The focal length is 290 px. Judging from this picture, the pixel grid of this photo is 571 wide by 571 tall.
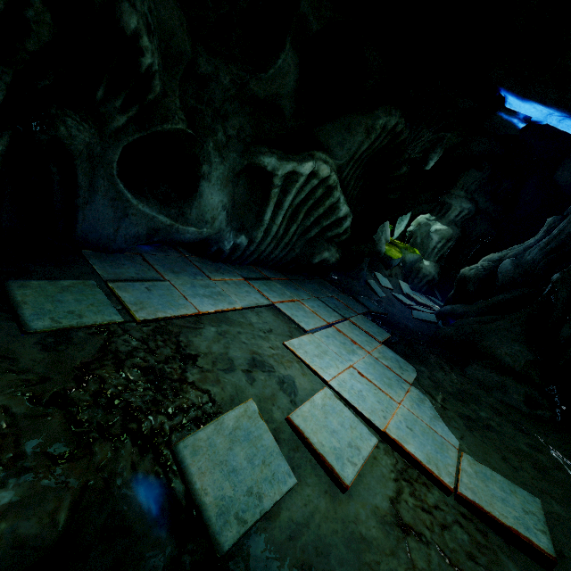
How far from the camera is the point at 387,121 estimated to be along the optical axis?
527 centimetres

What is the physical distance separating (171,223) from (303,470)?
356 cm

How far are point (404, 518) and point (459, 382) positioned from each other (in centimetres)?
349

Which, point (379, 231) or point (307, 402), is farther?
point (379, 231)

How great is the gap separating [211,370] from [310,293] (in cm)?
382

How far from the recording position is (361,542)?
2.28 meters

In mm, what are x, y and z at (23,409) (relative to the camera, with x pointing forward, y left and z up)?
(1791, 1643, -781)

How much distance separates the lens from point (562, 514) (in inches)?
122

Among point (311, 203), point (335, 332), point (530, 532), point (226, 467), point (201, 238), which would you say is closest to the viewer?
point (226, 467)

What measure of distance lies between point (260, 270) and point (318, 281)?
6.63 ft

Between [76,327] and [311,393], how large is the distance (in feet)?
8.16

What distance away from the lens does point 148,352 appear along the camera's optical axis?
2719mm

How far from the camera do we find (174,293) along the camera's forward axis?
378 centimetres

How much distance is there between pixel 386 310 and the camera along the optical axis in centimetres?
880

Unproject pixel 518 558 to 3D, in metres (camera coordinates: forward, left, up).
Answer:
(2.53, -2.07, -2.42)

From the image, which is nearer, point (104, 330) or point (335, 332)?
point (104, 330)

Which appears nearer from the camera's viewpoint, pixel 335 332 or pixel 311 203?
pixel 335 332

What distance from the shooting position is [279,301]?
5.14m

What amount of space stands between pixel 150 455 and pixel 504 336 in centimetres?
675

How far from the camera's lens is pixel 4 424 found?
1697 mm

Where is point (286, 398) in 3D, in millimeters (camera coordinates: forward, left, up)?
(3088, -14, -1221)

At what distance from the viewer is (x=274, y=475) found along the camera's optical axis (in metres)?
2.35

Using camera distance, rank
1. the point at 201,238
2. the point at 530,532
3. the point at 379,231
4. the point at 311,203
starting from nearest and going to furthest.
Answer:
the point at 530,532 < the point at 201,238 < the point at 311,203 < the point at 379,231
